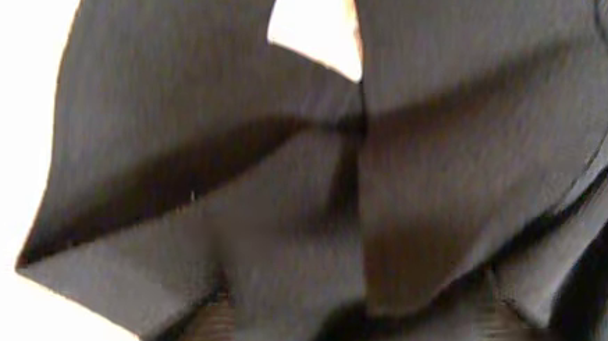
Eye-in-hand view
Robot, how far are your fingertips from the dark fabric near (x=558, y=148)?
[a] 98 mm
[b] 60 mm
b
